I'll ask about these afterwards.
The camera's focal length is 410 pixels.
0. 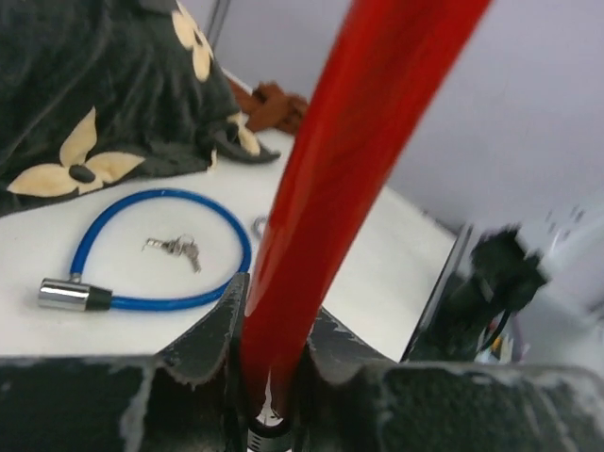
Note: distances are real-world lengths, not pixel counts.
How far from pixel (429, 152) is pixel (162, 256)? 60.8 centimetres
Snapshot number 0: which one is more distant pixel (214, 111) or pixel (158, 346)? pixel (214, 111)
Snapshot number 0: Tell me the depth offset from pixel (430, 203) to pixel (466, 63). -13.1 centimetres
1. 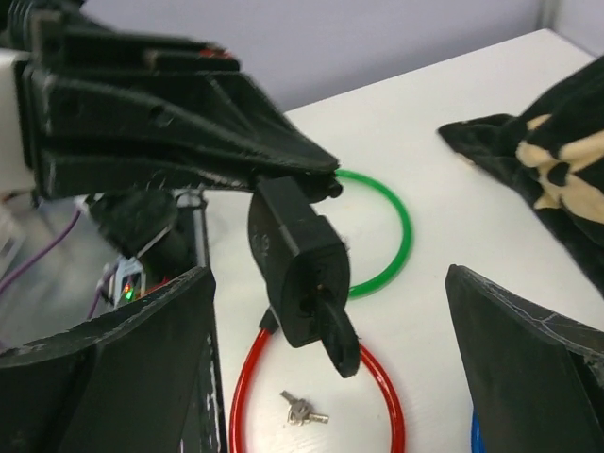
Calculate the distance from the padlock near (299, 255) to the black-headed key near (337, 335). 3.0 centimetres
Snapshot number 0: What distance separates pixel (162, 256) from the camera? 45.1 centimetres
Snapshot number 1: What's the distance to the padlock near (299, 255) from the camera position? 13.6 centimetres
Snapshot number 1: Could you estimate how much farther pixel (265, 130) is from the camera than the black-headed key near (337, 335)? 6.6 centimetres
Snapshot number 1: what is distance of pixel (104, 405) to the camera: 8.1 centimetres
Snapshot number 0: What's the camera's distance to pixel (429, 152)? 85.4 centimetres
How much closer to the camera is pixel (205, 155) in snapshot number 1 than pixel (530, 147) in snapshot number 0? 58.0 centimetres
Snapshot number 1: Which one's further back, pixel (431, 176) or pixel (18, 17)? pixel (431, 176)
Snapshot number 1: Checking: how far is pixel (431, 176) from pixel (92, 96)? 48.4 centimetres
